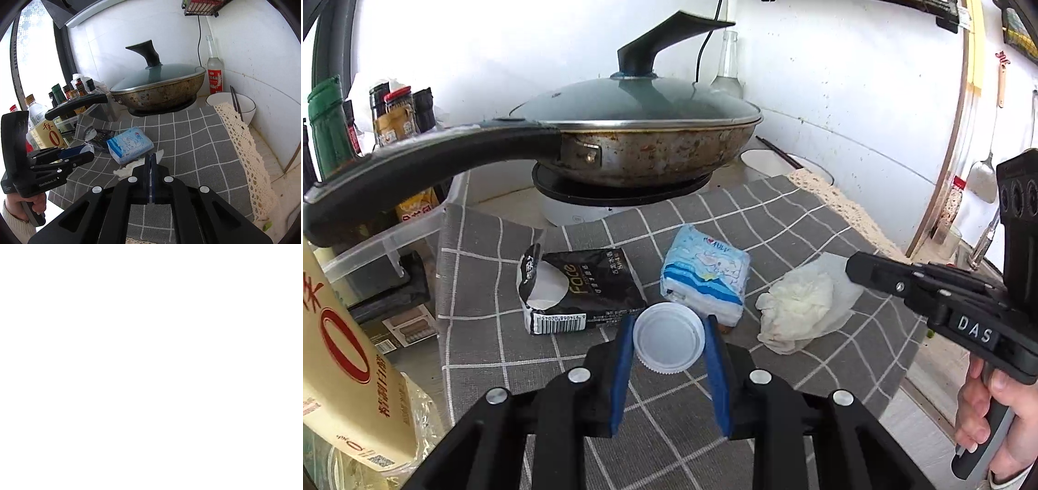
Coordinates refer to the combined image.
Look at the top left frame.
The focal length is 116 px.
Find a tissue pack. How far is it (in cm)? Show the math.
Pixel: (129, 148)
Opposite edges: (111, 155), (146, 135)
Apparent span = √((146 - 111)² + (155 - 135)²) = 40 px
Real span ≈ 7.4 cm
Distance = focal length × real span / apparent span = 116 × 7.4 / 40 = 21.5 cm
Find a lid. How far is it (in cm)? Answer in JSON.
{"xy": [87, 149], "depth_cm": 17.5}
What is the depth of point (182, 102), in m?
0.285
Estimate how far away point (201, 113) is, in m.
0.233
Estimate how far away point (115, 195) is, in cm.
6.0
